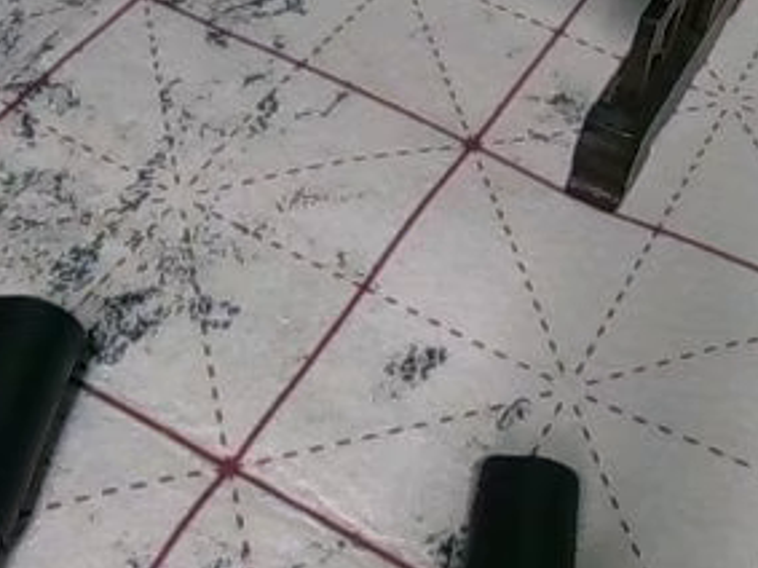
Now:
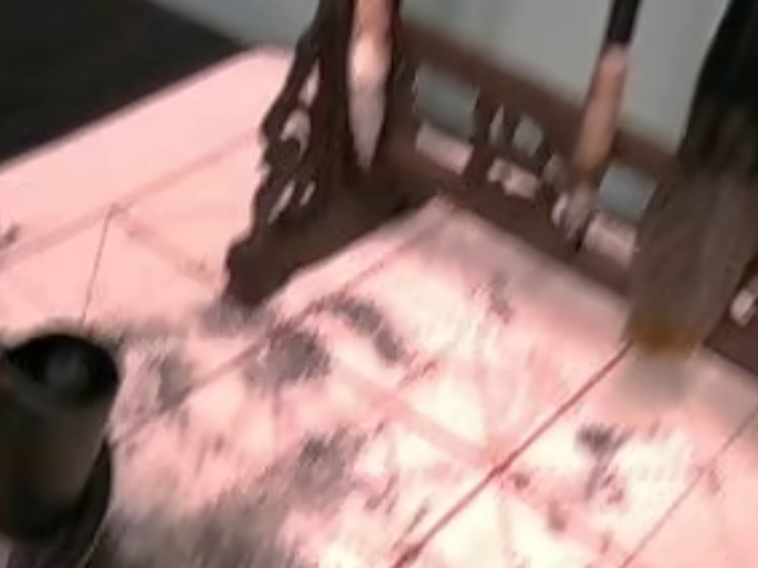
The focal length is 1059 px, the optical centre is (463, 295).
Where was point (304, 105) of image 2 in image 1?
out of view
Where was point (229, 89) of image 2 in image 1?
out of view
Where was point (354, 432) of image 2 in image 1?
out of view
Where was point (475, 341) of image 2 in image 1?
out of view
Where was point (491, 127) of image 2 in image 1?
out of view
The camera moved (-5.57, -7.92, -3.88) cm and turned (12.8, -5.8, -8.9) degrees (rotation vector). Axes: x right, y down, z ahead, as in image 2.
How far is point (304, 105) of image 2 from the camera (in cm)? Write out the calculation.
In image 1: out of view, so can't triangulate
Depth ~ 34.9 cm
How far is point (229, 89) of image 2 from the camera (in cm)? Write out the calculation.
In image 1: out of view, so can't triangulate
Depth ~ 47.9 cm
